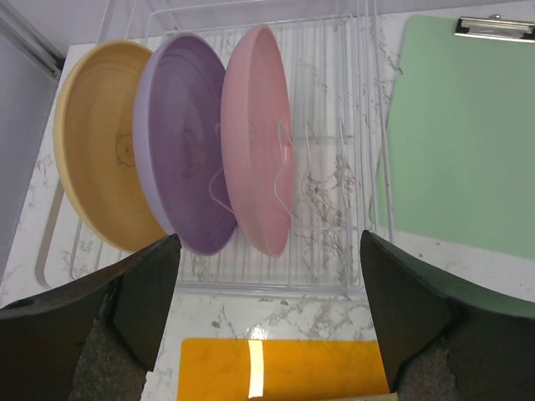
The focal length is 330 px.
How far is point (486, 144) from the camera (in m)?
0.38
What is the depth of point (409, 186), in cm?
37.5
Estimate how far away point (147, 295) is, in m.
0.11
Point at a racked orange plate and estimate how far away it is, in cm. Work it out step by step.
Pixel: (94, 152)
Endpoints: (98, 45), (112, 244)
Size in the image = √((112 - 98)² + (244 - 45)²) = 199 px
Actual size ≈ 16.3 cm
Distance from the camera = focal length · actual size / size in the image = 330 · 16.3 / 199 = 27.0 cm
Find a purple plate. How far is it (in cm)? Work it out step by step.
Pixel: (177, 112)
Endpoints: (173, 37), (189, 248)
Size in the image = √((189 - 173)² + (248 - 37)²) = 212 px
Actual size ≈ 16.6 cm
Distance from the camera = focal length · actual size / size in the image = 330 · 16.6 / 212 = 25.8 cm
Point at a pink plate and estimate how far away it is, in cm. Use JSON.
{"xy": [249, 144], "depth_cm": 20.6}
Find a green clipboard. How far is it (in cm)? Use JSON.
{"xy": [461, 125], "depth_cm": 38.9}
